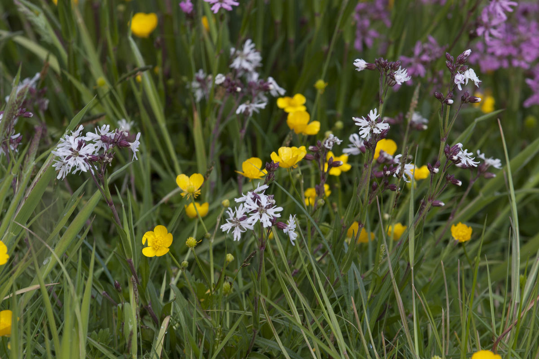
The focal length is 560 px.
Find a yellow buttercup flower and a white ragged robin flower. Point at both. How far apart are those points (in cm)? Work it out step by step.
Yellow buttercup flower: pixel (289, 156), depth ≈ 42.4 cm
White ragged robin flower: pixel (72, 154), depth ≈ 37.8 cm
Difference across the image ≈ 14.9 cm
Depth difference = 42.4 − 37.8 = 4.6 cm
Straight-line distance = √(difference across the image² + depth difference²) = √(14.9² + 4.6²) = 15.6 cm
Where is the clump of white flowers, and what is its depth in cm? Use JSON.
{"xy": [92, 149], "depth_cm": 37.3}
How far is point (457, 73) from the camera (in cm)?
38.4
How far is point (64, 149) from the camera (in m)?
0.38
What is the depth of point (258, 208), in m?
0.37
